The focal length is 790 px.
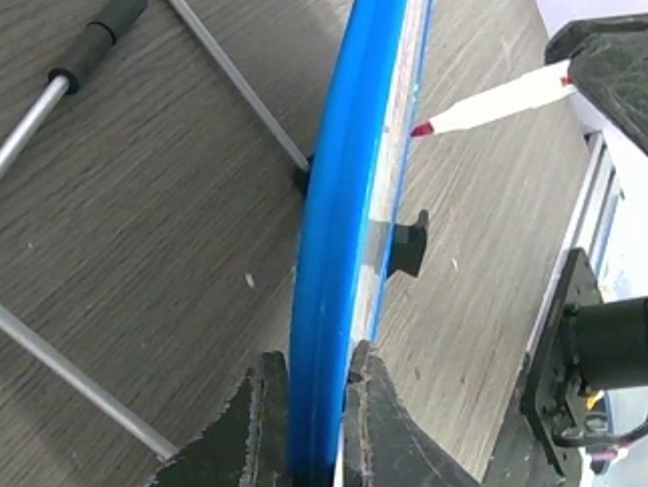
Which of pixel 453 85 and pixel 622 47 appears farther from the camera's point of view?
pixel 453 85

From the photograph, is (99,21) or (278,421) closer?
(278,421)

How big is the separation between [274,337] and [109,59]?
117mm

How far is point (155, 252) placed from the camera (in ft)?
0.859

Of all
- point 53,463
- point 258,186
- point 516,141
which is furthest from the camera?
point 516,141

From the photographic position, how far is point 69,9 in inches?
9.93

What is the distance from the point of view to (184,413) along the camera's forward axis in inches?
10.13

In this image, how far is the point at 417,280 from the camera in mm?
417

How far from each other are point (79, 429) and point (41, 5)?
0.422ft

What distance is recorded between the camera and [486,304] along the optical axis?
19.03 inches

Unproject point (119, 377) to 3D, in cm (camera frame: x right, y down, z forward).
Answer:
(-6.2, 4.1, 23.8)

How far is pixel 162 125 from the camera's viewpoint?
27.6cm

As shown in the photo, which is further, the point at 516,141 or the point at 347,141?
the point at 516,141

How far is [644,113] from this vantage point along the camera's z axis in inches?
8.90

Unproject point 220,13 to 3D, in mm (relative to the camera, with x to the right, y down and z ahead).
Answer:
(-41, -91, 318)

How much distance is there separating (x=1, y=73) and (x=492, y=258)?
1.146ft

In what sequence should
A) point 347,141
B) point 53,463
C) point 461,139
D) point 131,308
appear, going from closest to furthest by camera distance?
point 347,141, point 53,463, point 131,308, point 461,139

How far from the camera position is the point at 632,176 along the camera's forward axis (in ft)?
2.678

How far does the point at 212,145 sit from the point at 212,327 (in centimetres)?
6.9

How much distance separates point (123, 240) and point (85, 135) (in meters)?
0.034

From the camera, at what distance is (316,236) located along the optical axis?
0.105 meters

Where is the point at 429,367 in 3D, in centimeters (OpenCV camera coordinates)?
(5.5, 6.5, 41.0)
